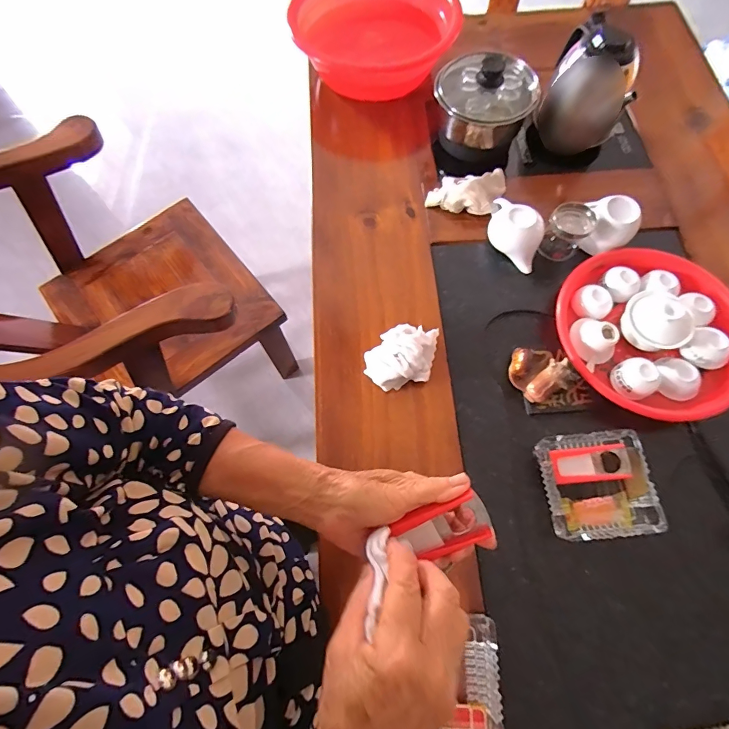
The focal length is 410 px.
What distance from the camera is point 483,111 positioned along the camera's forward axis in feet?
2.115

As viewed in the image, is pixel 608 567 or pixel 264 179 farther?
pixel 264 179

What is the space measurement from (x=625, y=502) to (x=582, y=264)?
0.335 meters

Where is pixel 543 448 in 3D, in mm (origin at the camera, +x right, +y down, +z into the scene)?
(227, 107, 517)

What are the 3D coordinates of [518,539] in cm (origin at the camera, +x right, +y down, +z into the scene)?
(19.1, 21.7, 50.3)

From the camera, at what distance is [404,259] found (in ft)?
2.068

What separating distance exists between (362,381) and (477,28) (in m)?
0.840

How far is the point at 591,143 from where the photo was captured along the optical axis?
26.99 inches

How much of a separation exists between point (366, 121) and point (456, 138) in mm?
194

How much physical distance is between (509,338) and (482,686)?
1.388ft

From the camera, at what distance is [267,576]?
371 mm

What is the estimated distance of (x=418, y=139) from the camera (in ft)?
2.678

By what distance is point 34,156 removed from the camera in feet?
2.729

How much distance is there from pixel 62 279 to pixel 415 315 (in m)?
0.960

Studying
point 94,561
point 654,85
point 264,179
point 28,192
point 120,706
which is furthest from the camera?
point 264,179

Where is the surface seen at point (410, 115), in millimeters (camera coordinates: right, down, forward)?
(90, -482, 786)

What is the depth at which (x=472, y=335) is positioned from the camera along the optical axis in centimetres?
59.9

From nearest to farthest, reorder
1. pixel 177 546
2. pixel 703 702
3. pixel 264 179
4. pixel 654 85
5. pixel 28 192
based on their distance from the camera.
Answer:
1. pixel 177 546
2. pixel 703 702
3. pixel 654 85
4. pixel 28 192
5. pixel 264 179

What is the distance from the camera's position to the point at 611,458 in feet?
1.631

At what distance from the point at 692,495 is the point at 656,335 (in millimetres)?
207

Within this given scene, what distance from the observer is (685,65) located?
2.561 ft

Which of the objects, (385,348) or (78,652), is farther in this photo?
(385,348)

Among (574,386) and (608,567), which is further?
(574,386)
